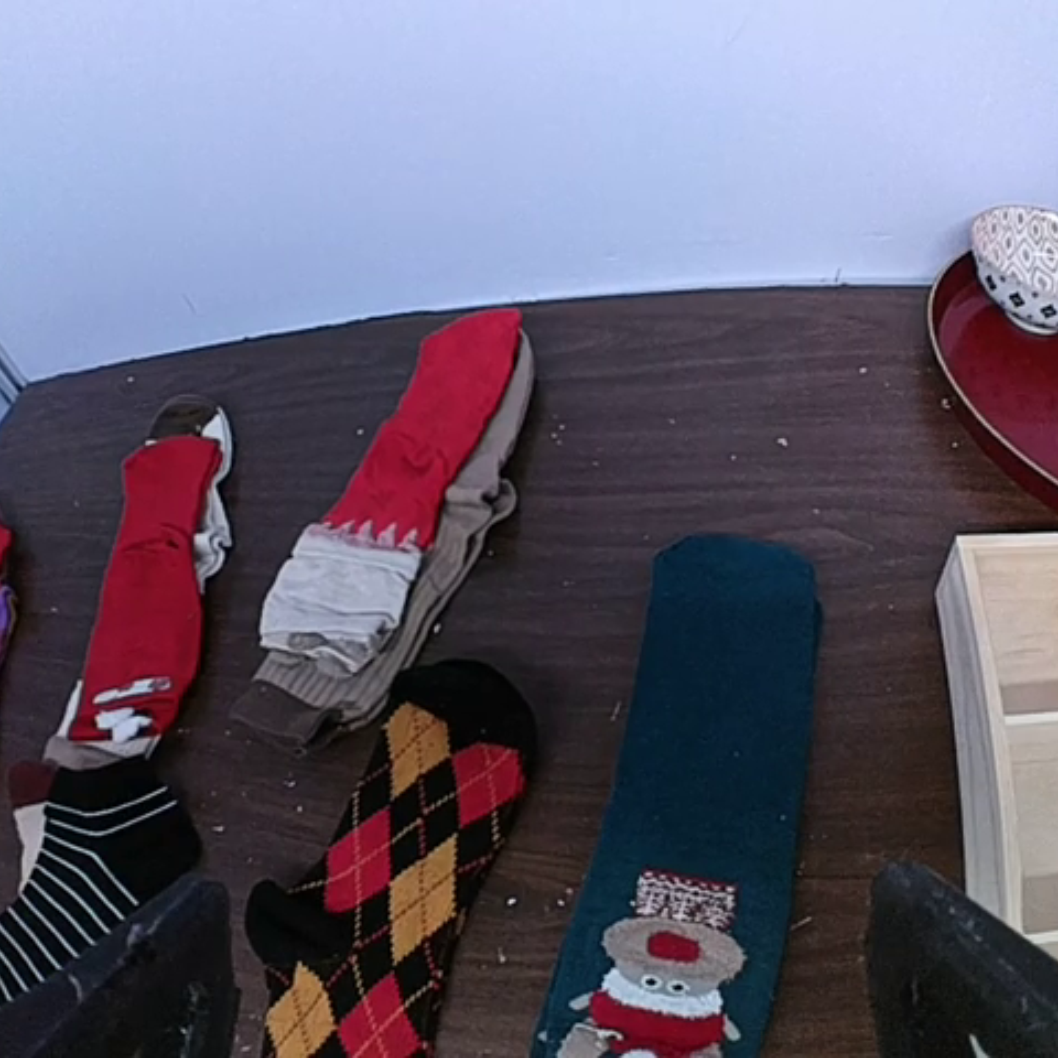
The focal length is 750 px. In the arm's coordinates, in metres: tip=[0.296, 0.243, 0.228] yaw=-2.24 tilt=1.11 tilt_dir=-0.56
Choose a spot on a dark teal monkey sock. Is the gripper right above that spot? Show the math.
Dark teal monkey sock: at (675, 942)
Spot straight below the gripper: (666, 999)
Gap right in the picture ≈ 0.006 m
Gap up in the picture ≈ 0.024 m
Picture right, in the arm's axes = (cos(yaw), sin(yaw)) = (cos(-2.24), sin(-2.24)) = (-0.620, -0.784)
Picture up, in the arm's axes = (-sin(yaw), cos(yaw)) = (0.784, -0.620)
Move = gap right · picture right + gap up · picture up = 0.006 · (-0.620, -0.784) + 0.024 · (0.784, -0.620) = (0.015, -0.020) m
New position = tip + move = (0.296, 0.243) + (0.015, -0.020) = (0.311, 0.223) m
Distance to move = √(0.015² + (-0.020)²) = 0.025 m
Lined up (within 0.02 m)? 0.025 ≥ 0.02, so no
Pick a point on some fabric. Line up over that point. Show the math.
Fabric: at (338, 596)
Spot straight below the gripper: (666, 999)
Gap right in the picture ≈ -0.157 m
Gap up in the picture ≈ 0.206 m
Picture right, in the arm's axes = (cos(yaw), sin(yaw)) = (cos(-2.24), sin(-2.24)) = (-0.620, -0.784)
Picture up, in the arm's axes = (-sin(yaw), cos(yaw)) = (0.784, -0.620)
Move = gap right · picture right + gap up · picture up = -0.157 · (-0.620, -0.784) + 0.206 · (0.784, -0.620) = (0.259, -0.005) m
New position = tip + move = (0.296, 0.243) + (0.259, -0.005) = (0.555, 0.238) m
Distance to move = √(0.259² + (-0.005)²) = 0.259 m
Lined up to begin with (within 0.02 m)? 0.259 ≥ 0.02, so no
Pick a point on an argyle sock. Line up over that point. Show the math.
Argyle sock: at (358, 942)
Spot straight below the gripper: (666, 999)
Gap right in the picture ≈ -0.130 m
Gap up in the picture ≈ 0.026 m
Picture right, in the arm's axes = (cos(yaw), sin(yaw)) = (cos(-2.24), sin(-2.24)) = (-0.620, -0.784)
Picture up, in the arm's axes = (-sin(yaw), cos(yaw)) = (0.784, -0.620)
Move = gap right · picture right + gap up · picture up = -0.130 · (-0.620, -0.784) + 0.026 · (0.784, -0.620) = (0.101, 0.086) m
New position = tip + move = (0.296, 0.243) + (0.101, 0.086) = (0.397, 0.329) m
Distance to move = √(0.101² + 0.086²) = 0.133 m
Lined up to begin with (within 0.02 m)? 0.133 ≥ 0.02, so no
